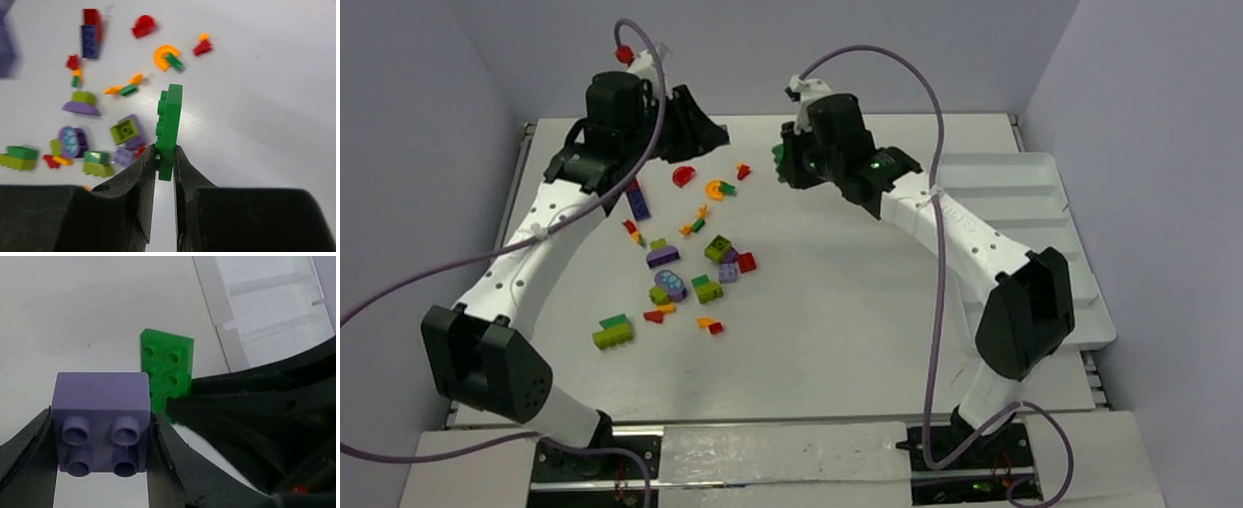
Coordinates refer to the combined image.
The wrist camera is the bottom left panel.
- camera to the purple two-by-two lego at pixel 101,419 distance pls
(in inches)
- 5 inches
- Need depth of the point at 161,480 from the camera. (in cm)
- 9 centimeters
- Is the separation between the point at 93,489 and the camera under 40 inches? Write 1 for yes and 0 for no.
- 1
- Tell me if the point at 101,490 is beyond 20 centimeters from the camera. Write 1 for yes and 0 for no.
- 1
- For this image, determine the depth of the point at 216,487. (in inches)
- 3 inches
